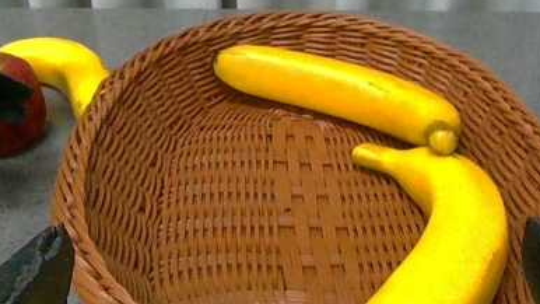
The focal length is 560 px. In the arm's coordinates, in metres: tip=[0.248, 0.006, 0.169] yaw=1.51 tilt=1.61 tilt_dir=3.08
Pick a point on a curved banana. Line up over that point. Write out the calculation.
Curved banana: at (364, 95)
Going straight down, the gripper lands: below the image
Offset right in the image ≈ 0.077 m
Offset up in the image ≈ 0.257 m
Image right, in the arm's axes = (cos(yaw), sin(yaw)) = (cos(1.51), sin(1.51)) = (0.061, 0.998)
Image up, in the arm's axes = (-sin(yaw), cos(yaw)) = (-0.998, 0.061)
Move = offset right × image right + offset up × image up = 0.077 × (0.061, 0.998) + 0.257 × (-0.998, 0.061) = (-0.252, 0.093) m
Goal = tip + move = (0.248, 0.006) + (-0.252, 0.093) = (-0.004, 0.099) m
Distance to move = √((-0.252)² + 0.093²) = 0.269 m
Lined up to begin with (within 0.02 m)? 0.269 ≥ 0.02, so no
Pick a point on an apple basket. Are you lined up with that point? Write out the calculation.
Apple basket: at (232, 237)
Going straight down, the gripper lands: below the image
Offset right in the image ≈ -0.012 m
Offset up in the image ≈ 0.162 m
Image right, in the arm's axes = (cos(yaw), sin(yaw)) = (cos(1.51), sin(1.51)) = (0.061, 0.998)
Image up, in the arm's axes = (-sin(yaw), cos(yaw)) = (-0.998, 0.061)
Move = offset right × image right + offset up × image up = -0.012 × (0.061, 0.998) + 0.162 × (-0.998, 0.061) = (-0.162, -0.002) m
Goal = tip + move = (0.248, 0.006) + (-0.162, -0.002) = (0.086, 0.004) m
Distance to move = √((-0.162)² + (-0.002)²) = 0.162 m
Lined up (within 0.02 m)? 0.162 ≥ 0.02, so no
